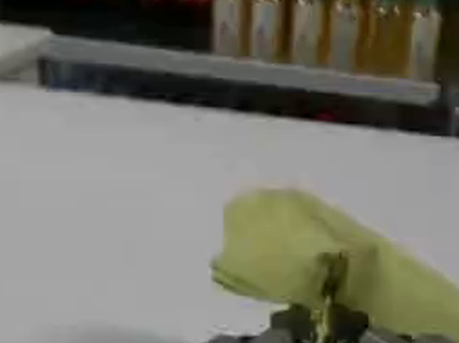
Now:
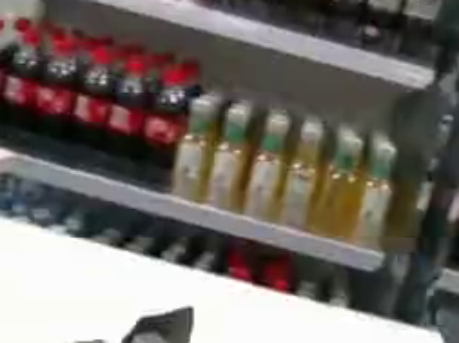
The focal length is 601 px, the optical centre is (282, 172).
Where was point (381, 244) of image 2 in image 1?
[435, 75]
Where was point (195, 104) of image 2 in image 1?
out of view
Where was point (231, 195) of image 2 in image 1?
[275, 46]
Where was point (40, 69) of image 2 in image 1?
out of view
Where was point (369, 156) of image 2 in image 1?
out of view
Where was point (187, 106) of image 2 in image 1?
out of view
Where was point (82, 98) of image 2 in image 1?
out of view
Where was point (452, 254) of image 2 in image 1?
out of view
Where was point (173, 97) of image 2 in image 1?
out of view
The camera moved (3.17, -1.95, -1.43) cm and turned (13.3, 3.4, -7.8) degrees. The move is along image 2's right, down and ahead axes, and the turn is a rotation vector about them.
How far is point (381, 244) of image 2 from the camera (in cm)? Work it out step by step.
Match in image 1: (435, 75)
Lens distortion: small
Without the rotation = (435, 75) rotated by (-13.3, -3.4, 7.8) degrees = (399, 234)
Parallax in x = 399 - 381 = 18 px
Pixels from centre = 399 - 282 = 117 px
Depth = (focal length · move right - pixels from centre · move ahead) / parallax = (601 · 3.17 - 117 · (-1.43)) / 18 = (1905.17 - (-167.31)) / 18 = 2072.48 / 18 = 115.1 cm
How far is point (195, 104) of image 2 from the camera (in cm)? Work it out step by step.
Match in image 1: out of view, so can't triangulate
Depth by eye ≈ 113.3 cm
